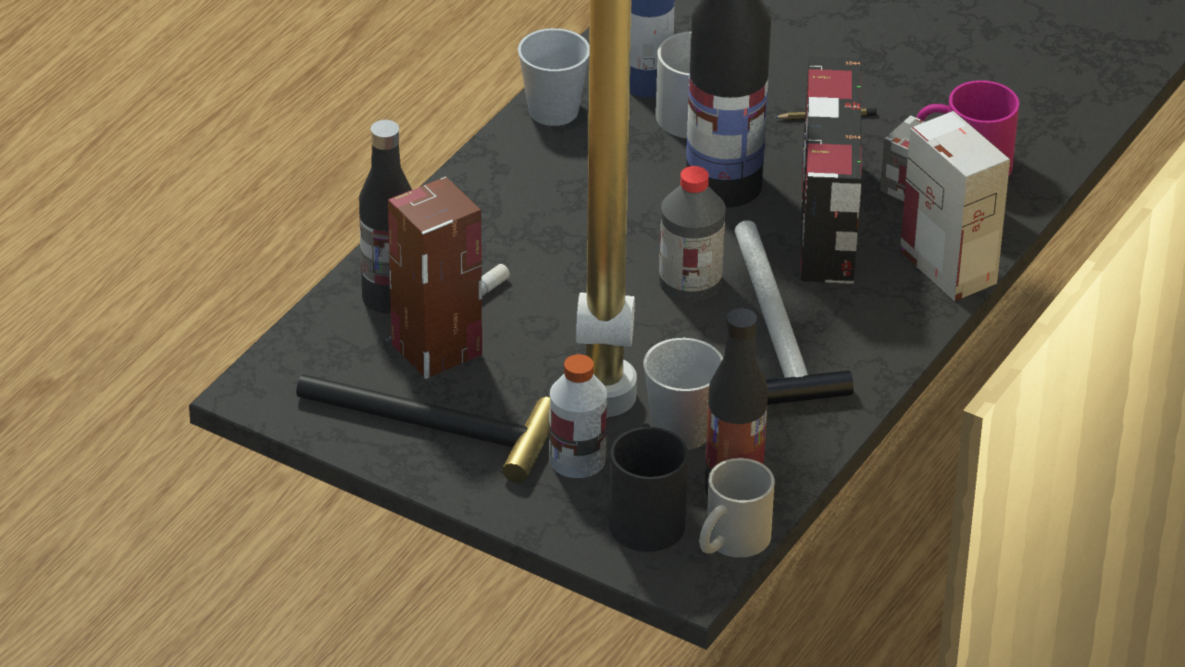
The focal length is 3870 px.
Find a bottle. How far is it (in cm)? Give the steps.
Location: (737, 397)
Edges: (708, 401), (766, 404)
Apparent span = √((766 − 708)² + (404 − 401)²) = 58 px
Real span ≈ 5.9 cm
Distance from the camera = focal length × real span / apparent span = 3870 × 5.9 / 58 = 393.7 cm
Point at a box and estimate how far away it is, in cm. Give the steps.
Location: (954, 205)
Edges: (947, 294), (962, 119)
Apparent span = √((962 − 947)² + (294 − 119)²) = 176 px
Real span ≈ 19.7 cm
Distance from the camera = focal length × real span / apparent span = 3870 × 19.7 / 176 = 433.2 cm
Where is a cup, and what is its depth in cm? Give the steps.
Location: (554, 74)
Edges: (554, 29), (554, 125)
Apparent span = 125 − 29 = 96 px
Real span ≈ 11.3 cm
Distance from the camera = focal length × real span / apparent span = 3870 × 11.3 / 96 = 455.5 cm
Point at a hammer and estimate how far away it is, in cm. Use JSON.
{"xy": [783, 333], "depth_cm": 417.8}
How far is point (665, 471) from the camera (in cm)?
397.5
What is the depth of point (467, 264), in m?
4.087
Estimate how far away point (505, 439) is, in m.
4.055
